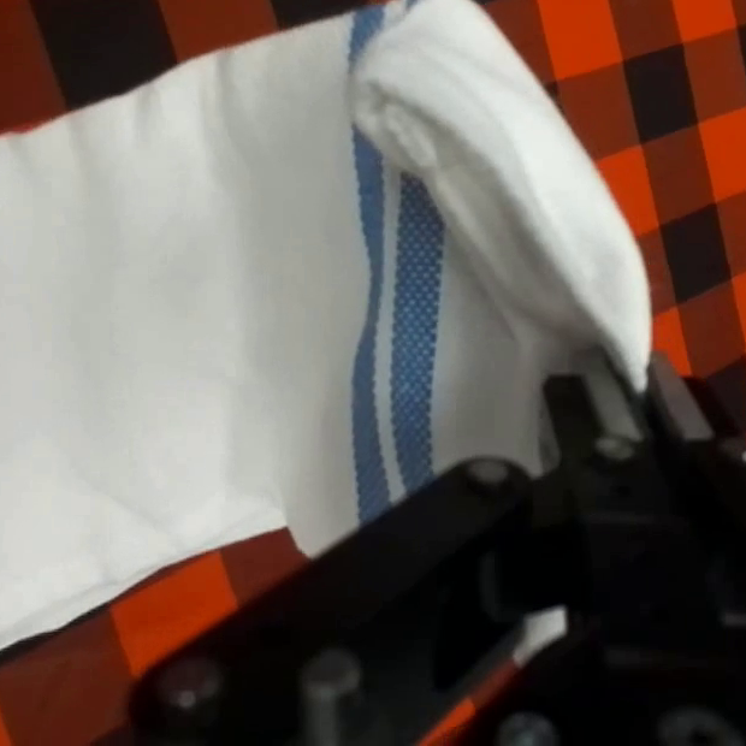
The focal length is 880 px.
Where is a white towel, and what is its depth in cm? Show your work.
Location: (126, 341)
Endpoints: (31, 133), (184, 557)
Span in pixels = √((184 - 31)² + (557 - 133)²) = 451 px
Actual span ≈ 14.9 cm
Depth = focal length · actual span / span in pixels = 880 · 14.9 / 451 = 29.1 cm
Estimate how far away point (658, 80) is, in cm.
42.2
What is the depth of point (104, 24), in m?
0.295
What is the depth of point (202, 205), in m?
0.294
